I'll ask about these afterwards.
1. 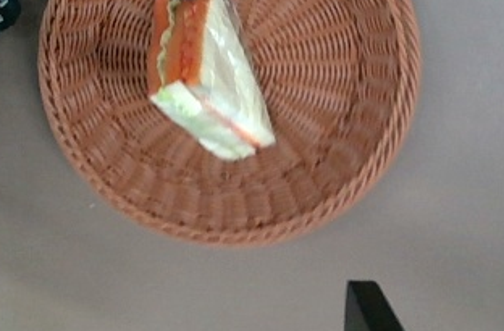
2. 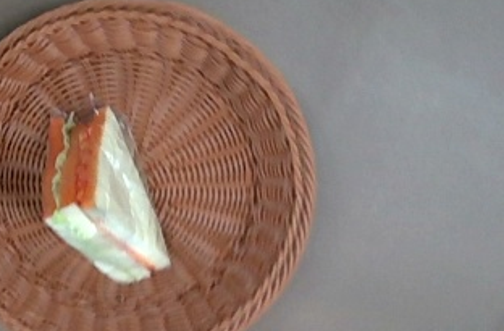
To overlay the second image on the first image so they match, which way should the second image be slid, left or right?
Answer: right
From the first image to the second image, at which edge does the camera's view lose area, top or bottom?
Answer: bottom
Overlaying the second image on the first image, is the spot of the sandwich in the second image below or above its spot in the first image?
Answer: below
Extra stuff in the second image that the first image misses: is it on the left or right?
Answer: right
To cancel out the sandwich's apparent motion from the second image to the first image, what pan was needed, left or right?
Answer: right
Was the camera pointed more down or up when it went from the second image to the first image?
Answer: down
